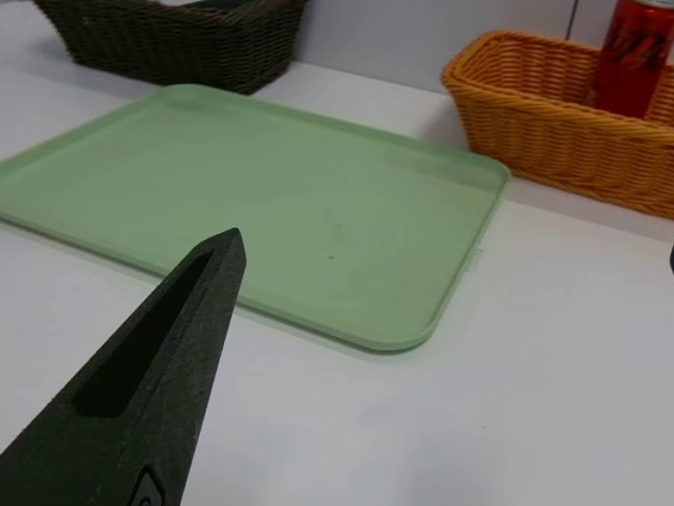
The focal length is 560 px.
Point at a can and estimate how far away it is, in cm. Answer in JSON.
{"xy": [634, 52], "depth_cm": 47.0}
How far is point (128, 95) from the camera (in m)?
0.604
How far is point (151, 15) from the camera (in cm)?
53.8
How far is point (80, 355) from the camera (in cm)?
32.1
